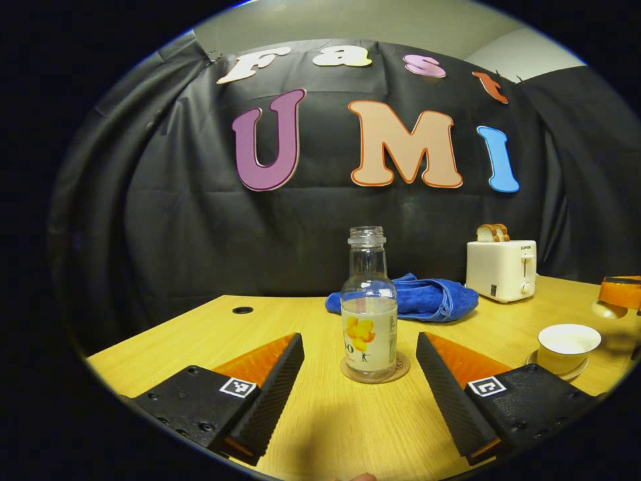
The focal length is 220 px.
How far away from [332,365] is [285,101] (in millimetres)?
719

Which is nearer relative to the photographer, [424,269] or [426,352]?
[426,352]

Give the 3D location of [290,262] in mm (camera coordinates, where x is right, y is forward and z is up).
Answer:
(-80, 548, -65)

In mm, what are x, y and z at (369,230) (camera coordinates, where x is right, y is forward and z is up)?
(45, 193, 11)

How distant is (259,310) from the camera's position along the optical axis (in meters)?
0.47

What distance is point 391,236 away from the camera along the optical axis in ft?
1.67

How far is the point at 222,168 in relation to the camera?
0.55 meters

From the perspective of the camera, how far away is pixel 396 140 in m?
0.48

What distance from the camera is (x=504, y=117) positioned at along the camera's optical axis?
0.44 metres

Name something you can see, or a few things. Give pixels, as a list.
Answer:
- water bottle (369,314)
- teacup (568,346)

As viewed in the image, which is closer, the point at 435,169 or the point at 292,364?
the point at 292,364

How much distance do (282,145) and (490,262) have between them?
616mm

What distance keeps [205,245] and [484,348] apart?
0.69m

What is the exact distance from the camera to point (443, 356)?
0.310 ft

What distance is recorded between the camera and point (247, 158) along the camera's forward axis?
53.4cm

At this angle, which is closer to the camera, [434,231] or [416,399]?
[416,399]

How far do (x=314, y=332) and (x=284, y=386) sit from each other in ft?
0.85

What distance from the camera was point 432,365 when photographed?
3.80 inches
